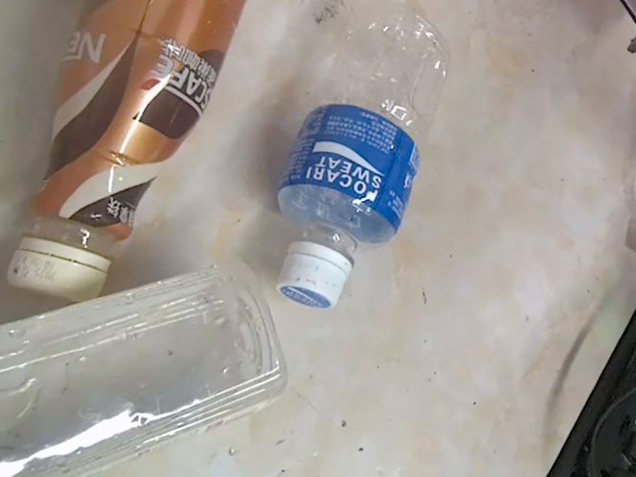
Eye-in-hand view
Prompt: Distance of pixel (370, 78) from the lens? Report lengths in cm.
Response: 41.6 centimetres

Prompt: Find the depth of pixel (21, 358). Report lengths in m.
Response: 0.288 metres

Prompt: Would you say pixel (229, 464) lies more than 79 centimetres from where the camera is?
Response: no

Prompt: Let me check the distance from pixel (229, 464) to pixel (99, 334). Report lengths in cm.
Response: 9.2 centimetres

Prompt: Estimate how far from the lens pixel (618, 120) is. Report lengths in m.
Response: 0.491 metres

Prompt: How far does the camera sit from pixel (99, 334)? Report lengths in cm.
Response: 29.2 centimetres

